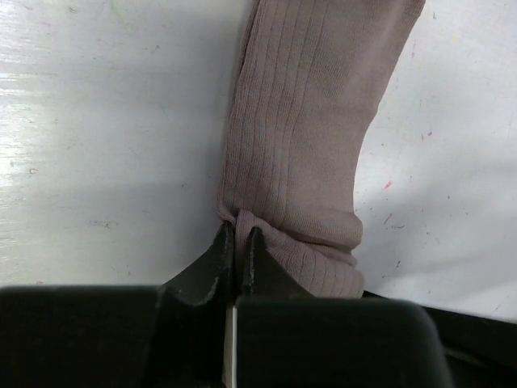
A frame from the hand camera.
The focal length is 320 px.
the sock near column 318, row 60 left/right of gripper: right
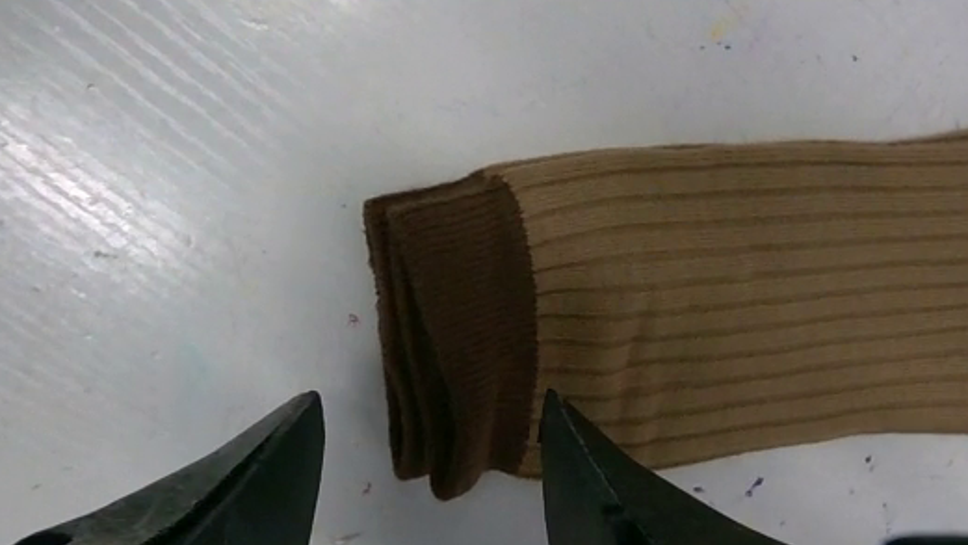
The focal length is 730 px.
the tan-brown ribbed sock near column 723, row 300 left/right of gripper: right
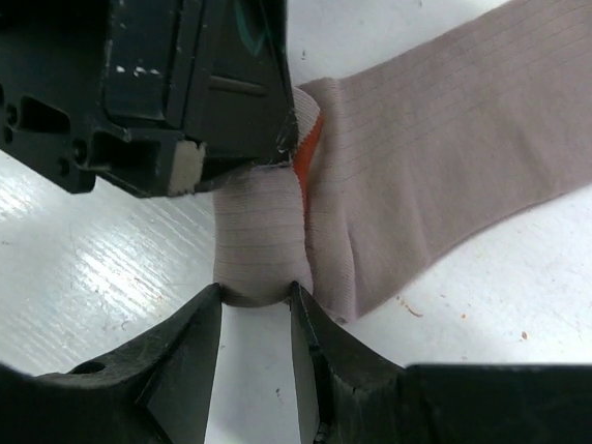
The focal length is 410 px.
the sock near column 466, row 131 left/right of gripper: right
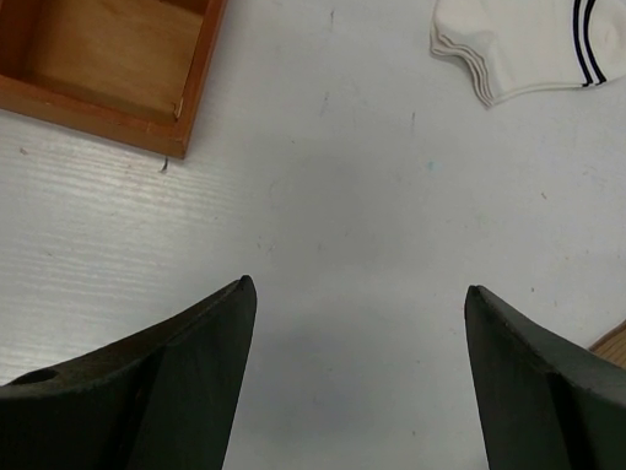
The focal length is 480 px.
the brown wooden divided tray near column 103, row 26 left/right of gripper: left
